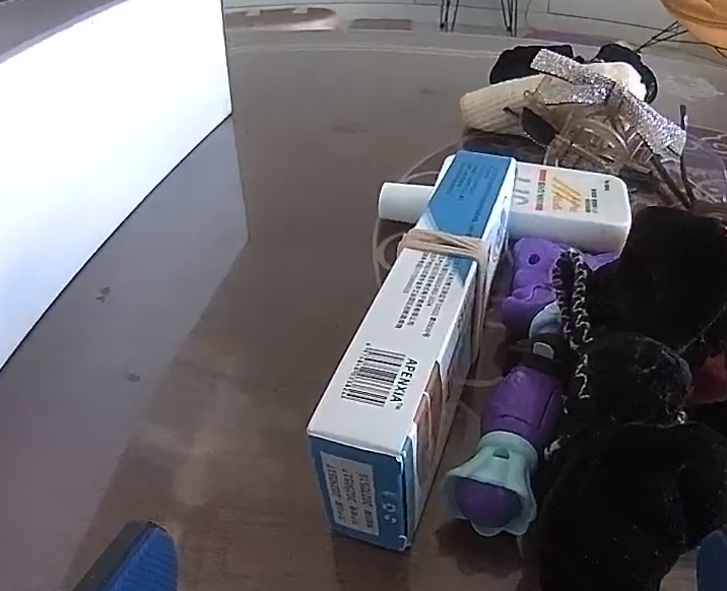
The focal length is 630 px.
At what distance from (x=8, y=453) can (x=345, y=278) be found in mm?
138

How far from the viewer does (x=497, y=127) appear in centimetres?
32.9

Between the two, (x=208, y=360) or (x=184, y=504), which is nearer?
(x=184, y=504)

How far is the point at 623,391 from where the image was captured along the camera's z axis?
0.13 metres

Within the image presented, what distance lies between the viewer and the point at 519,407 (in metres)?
0.15

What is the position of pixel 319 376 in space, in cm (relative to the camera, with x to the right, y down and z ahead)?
(-1.4, 2.6, 19.8)

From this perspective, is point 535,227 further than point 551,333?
Yes

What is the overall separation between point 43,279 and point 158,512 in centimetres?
12.0

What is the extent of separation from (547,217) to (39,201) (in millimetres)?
201

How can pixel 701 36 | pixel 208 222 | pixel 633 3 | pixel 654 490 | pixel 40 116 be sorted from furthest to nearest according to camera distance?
pixel 633 3 → pixel 701 36 → pixel 208 222 → pixel 40 116 → pixel 654 490

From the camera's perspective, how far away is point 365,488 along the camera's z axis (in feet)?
0.43

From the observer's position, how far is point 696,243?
13.9 cm

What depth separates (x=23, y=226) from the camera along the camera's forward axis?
213 mm

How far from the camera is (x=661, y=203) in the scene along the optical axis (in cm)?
28.5

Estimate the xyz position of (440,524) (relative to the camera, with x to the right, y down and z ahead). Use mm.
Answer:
(19, 59, 153)

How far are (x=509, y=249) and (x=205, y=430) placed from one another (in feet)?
0.43

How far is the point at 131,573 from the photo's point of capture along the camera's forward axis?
9.2 centimetres

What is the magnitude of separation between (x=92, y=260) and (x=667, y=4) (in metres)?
2.03

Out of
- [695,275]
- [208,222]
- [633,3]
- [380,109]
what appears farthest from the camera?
[633,3]

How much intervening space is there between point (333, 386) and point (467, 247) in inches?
2.45

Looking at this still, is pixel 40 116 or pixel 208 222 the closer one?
pixel 40 116

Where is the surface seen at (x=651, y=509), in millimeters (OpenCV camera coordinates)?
(57, 42, 111)

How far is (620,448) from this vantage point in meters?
0.12
